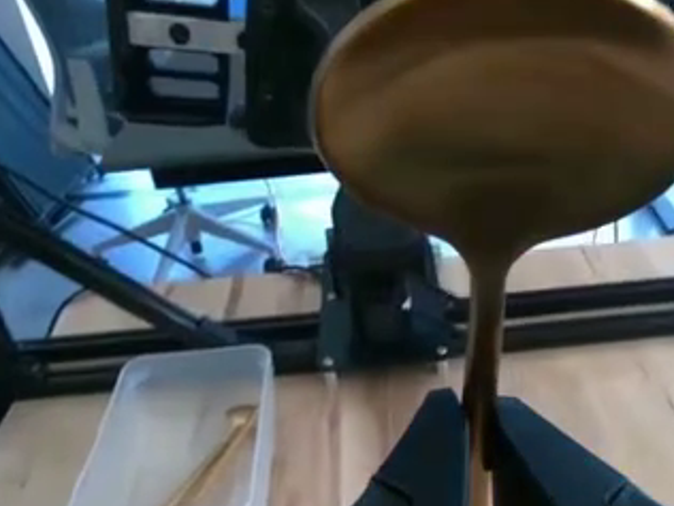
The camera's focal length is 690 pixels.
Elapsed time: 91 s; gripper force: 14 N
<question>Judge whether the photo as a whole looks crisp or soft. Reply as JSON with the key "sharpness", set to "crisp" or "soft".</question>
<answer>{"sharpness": "soft"}</answer>
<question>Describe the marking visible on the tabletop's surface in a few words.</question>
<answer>Wood grain with darker streaks</answer>
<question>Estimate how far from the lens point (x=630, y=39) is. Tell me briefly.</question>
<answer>Approximately 7.6cm.</answer>
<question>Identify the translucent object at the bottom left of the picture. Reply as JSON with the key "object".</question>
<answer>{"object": "plastic container"}</answer>
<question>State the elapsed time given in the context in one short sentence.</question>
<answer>The elapsed time is 91 s.</answer>
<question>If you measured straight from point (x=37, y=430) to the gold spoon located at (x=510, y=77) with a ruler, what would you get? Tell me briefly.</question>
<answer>66.9cm or so.</answer>
